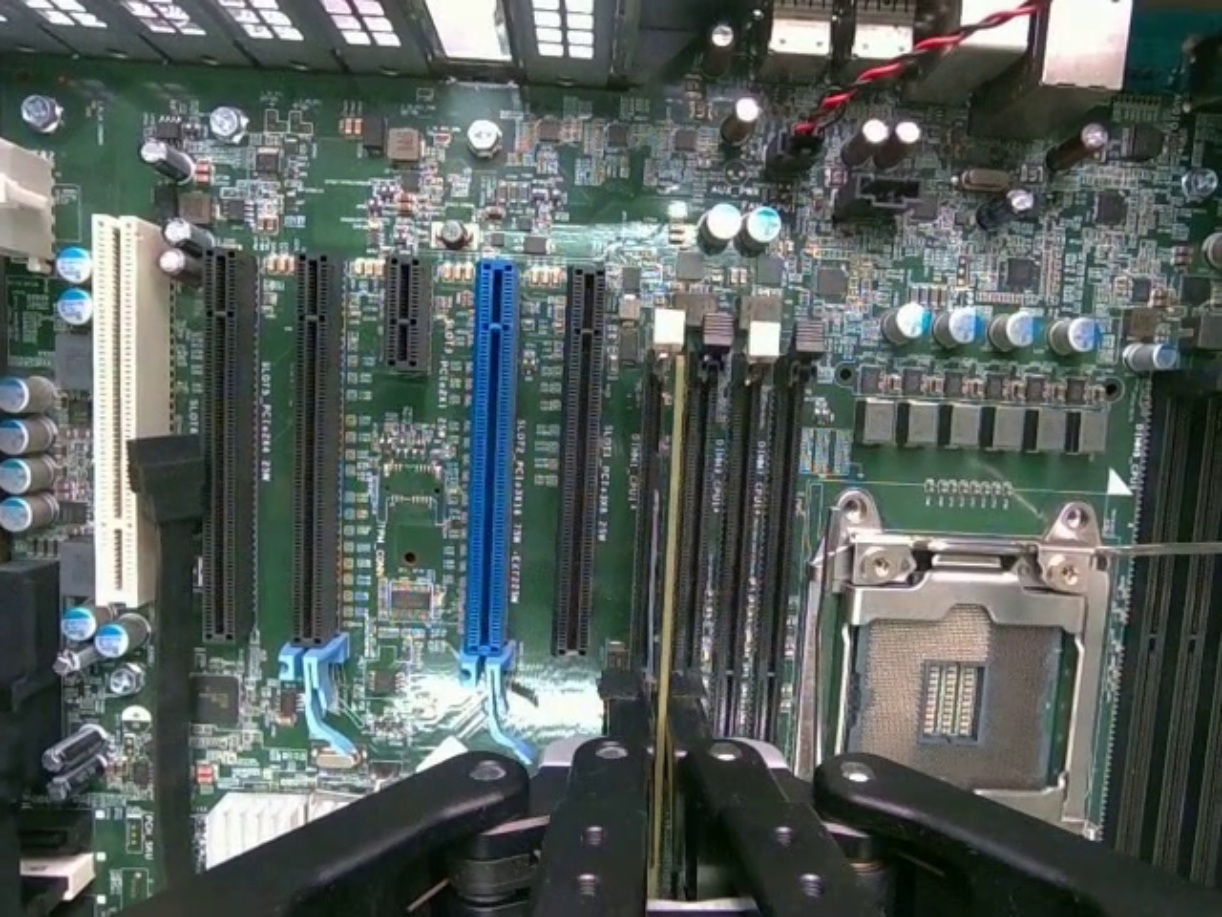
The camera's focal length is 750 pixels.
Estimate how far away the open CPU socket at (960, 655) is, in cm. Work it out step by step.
True span ≈ 7.5 cm
Edges: (807, 641), (1099, 668)
Span in pixels = √((1099 − 807)² + (668 − 641)²) = 293 px
Depth = focal length × true span / span in pixels = 750 × 7.5 / 293 = 19.2 cm
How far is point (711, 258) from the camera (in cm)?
17.7
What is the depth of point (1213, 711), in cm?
18.9
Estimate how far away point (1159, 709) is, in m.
0.189
